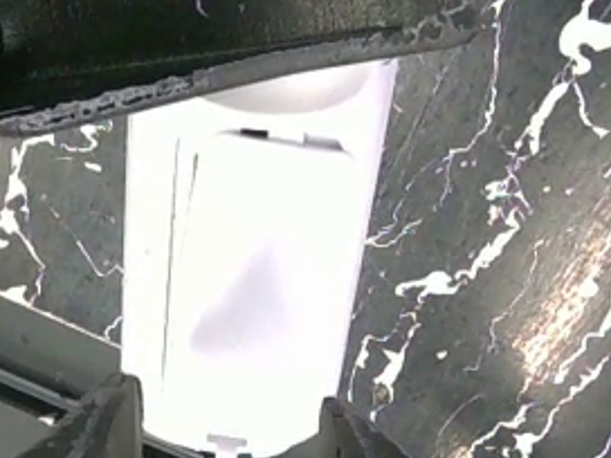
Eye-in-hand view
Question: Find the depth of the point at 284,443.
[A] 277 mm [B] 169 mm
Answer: [B] 169 mm

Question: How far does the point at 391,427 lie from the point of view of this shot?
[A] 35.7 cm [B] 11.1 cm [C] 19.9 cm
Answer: [A] 35.7 cm

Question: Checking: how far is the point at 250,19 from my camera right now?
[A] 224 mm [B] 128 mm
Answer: [B] 128 mm

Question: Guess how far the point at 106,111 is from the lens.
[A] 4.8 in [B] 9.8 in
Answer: [A] 4.8 in

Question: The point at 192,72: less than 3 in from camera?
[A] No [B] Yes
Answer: [A] No

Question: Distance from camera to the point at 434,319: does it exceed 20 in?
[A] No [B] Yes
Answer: [A] No

